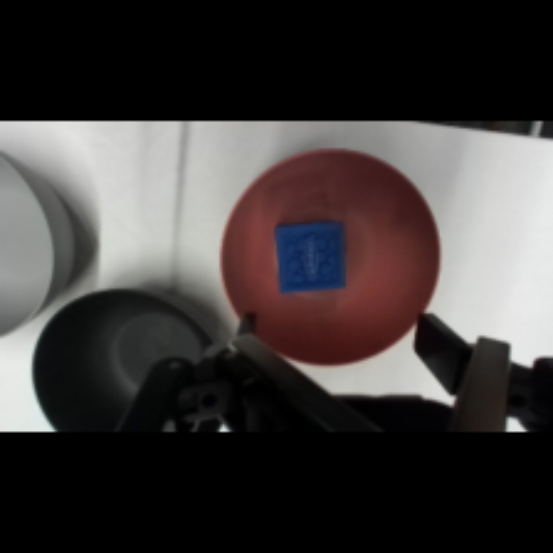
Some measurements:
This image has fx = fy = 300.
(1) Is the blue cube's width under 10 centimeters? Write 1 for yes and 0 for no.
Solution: 1
